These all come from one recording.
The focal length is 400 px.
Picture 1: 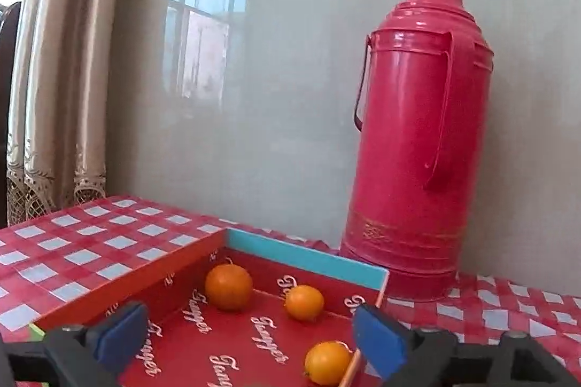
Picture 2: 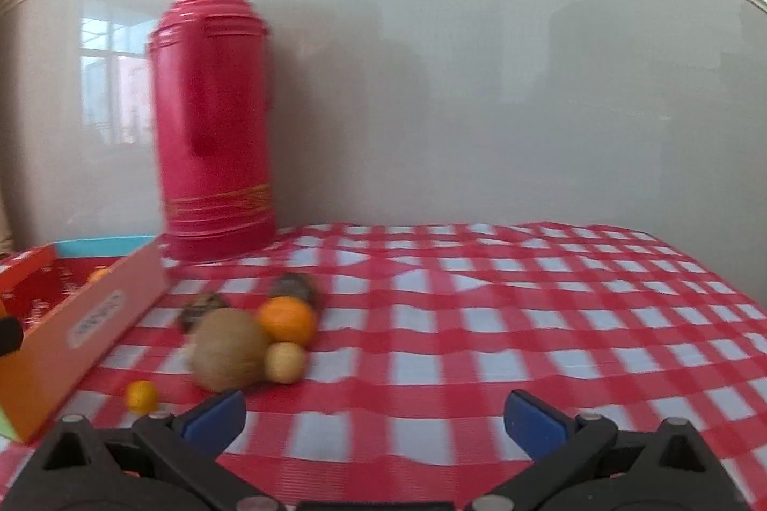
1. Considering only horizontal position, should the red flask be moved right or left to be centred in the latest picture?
right
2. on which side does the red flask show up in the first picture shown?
right
